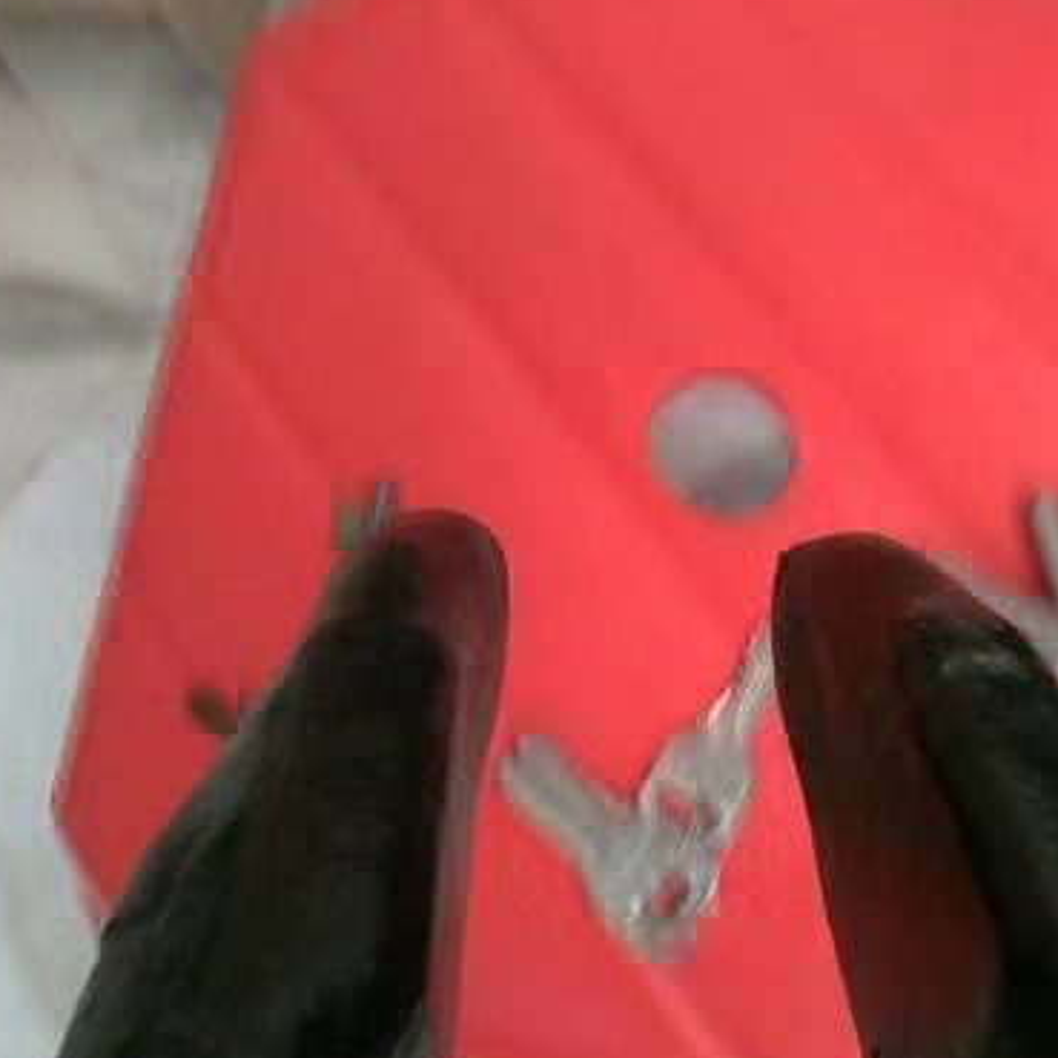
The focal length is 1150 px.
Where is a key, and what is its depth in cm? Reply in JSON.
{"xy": [646, 884], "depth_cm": 21.7}
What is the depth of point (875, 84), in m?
0.259
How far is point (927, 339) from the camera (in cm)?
24.1
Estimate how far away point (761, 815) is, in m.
0.218
